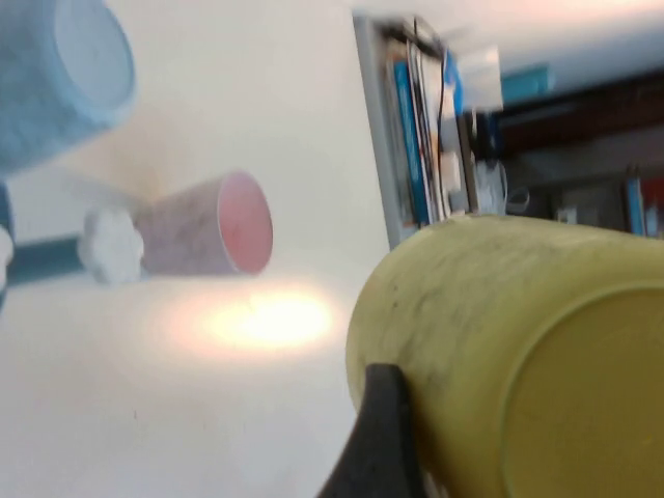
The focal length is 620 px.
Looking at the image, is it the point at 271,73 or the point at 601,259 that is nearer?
the point at 601,259

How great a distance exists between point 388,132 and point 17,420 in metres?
1.042

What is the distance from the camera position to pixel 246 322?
64.3 cm

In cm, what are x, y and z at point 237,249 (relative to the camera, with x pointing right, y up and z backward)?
(-7.4, 0.6, -51.1)

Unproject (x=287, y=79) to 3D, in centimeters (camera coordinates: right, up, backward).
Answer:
(-5.4, 24.1, -85.1)

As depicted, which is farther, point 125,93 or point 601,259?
point 125,93

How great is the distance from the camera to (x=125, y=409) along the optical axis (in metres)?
0.464

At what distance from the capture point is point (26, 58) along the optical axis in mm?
270

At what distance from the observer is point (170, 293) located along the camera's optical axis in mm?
537

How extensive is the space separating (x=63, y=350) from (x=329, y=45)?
0.757 meters

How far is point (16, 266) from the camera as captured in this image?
0.290 meters

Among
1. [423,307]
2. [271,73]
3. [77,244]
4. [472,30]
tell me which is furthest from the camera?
[472,30]

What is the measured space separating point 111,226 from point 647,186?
15.455 feet

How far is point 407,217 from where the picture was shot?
1333 millimetres

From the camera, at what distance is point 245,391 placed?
0.617 meters

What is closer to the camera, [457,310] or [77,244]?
[457,310]

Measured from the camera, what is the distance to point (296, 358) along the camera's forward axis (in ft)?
2.394

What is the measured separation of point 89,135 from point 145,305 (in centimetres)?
23.1

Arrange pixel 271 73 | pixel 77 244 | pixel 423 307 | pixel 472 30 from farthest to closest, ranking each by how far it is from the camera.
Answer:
pixel 472 30 > pixel 271 73 > pixel 77 244 > pixel 423 307

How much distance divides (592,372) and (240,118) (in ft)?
2.159

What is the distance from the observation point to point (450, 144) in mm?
1560

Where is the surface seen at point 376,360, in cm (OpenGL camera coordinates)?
(1.0, -2.1, -12.6)

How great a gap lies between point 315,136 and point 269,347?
0.357 meters
